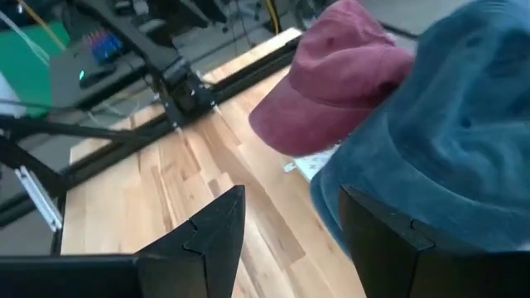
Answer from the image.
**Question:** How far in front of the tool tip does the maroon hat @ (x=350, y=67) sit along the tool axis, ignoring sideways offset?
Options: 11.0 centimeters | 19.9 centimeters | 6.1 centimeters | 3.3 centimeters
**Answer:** 19.9 centimeters

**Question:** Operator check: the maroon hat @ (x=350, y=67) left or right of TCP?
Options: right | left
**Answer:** right

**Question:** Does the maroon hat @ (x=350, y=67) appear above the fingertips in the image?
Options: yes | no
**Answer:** yes

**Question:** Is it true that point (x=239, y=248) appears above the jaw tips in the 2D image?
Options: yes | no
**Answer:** no

